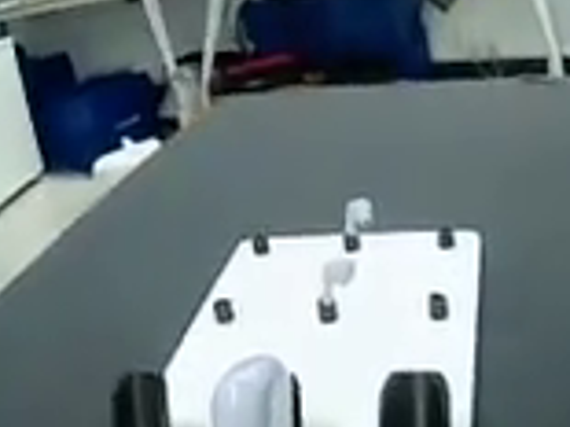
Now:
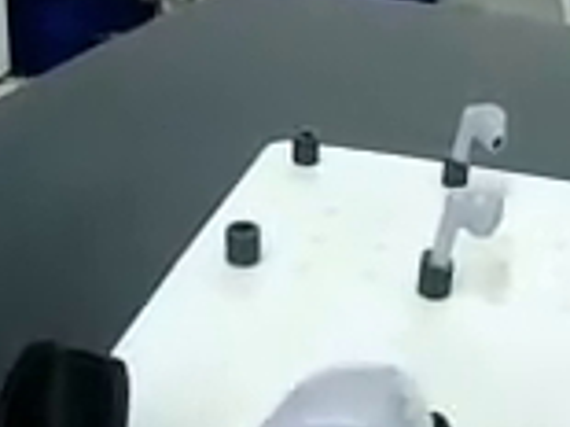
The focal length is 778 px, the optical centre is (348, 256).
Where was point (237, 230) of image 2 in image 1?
[220, 304]
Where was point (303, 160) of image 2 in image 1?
[259, 251]
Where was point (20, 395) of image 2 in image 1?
[120, 397]
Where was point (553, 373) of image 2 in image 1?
[387, 353]
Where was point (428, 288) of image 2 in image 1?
[325, 317]
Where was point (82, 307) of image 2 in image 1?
[142, 360]
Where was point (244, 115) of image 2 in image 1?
[227, 222]
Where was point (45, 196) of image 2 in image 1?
[110, 300]
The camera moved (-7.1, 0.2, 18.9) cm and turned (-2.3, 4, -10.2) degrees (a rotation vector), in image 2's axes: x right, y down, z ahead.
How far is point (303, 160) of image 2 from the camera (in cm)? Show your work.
Match in image 1: (259, 251)
Lens distortion: small
With the camera's turn undone = (259, 251) rotated by (2.3, -4, 10.2) degrees = (209, 199)
Shift in x = 209 - 303 = -94 px
Pixels from centre = 209 - 348 = -139 px
Depth = (focal length * move right - pixels from centre * move ahead) / shift = (778 * (-7.1) - (-139) * 18.9) / (-94) = (-5523.8 - (-2627.1)) / (-94) = -2896.7 / (-94) = 30.8 cm
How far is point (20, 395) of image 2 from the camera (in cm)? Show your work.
Match in image 1: (120, 397)
Lens distortion: too large to triangulate
Depth by eye ~ 13.3 cm
